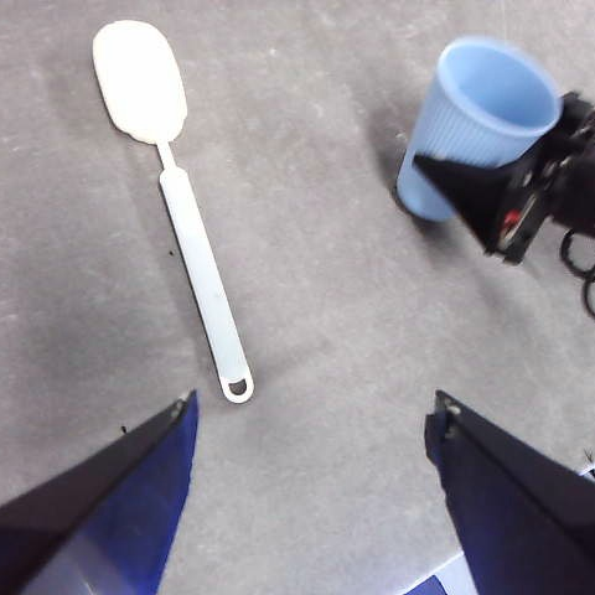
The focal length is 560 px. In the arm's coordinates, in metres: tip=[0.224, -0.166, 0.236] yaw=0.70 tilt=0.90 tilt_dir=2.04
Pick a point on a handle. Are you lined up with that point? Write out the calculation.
Handle: at (236, 378)
Where the gripper would land if lowered straight down: (211, 542)
Offset right in the picture ≈ 0.007 m
Offset up in the picture ≈ 0.092 m
Picture right, in the arm's axes = (cos(yaw), sin(yaw)) = (cos(0.70), sin(0.70)) = (0.765, 0.644)
Picture up, in the arm's axes = (-sin(yaw), cos(yaw)) = (-0.644, 0.765)
Move = offset right × picture right + offset up × picture up = 0.007 × (0.765, 0.644) + 0.092 × (-0.644, 0.765) = (-0.054, 0.075) m
Goal = tip + move = (0.224, -0.166) + (-0.054, 0.075) = (0.170, -0.091) m
Length of the move = √((-0.054)² + 0.075²) = 0.092 m
Lined up (within 0.02 m)? 0.092 ≥ 0.02, so no
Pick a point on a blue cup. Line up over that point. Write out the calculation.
Blue cup: at (492, 102)
Where the gripper would land if lowered straight down: (211, 542)
Offset right in the picture ≈ 0.170 m
Offset up in the picture ≈ 0.290 m
Picture right, in the arm's axes = (cos(yaw), sin(yaw)) = (cos(0.70), sin(0.70)) = (0.765, 0.644)
Picture up, in the arm's axes = (-sin(yaw), cos(yaw)) = (-0.644, 0.765)
Move = offset right × picture right + offset up × picture up = 0.170 × (0.765, 0.644) + 0.290 × (-0.644, 0.765) = (-0.057, 0.331) m
Goal = tip + move = (0.224, -0.166) + (-0.057, 0.331) = (0.167, 0.165) m
Length of the move = √((-0.057)² + 0.331²) = 0.336 m
Lined up already (within 0.02 m)? 0.336 ≥ 0.02, so no
